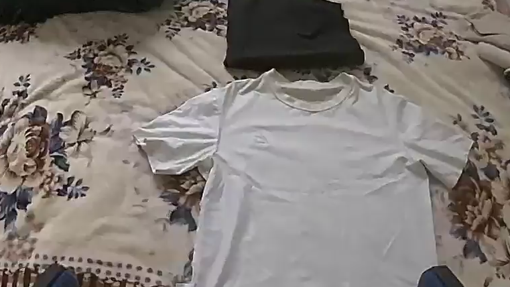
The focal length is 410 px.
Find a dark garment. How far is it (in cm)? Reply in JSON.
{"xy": [274, 26], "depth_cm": 94.9}
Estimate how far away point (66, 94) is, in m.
0.902
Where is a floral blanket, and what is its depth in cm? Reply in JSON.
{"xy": [17, 165], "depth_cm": 81.1}
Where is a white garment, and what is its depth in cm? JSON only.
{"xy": [315, 244], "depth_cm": 72.2}
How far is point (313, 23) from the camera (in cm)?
95.5
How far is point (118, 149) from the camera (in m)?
0.827
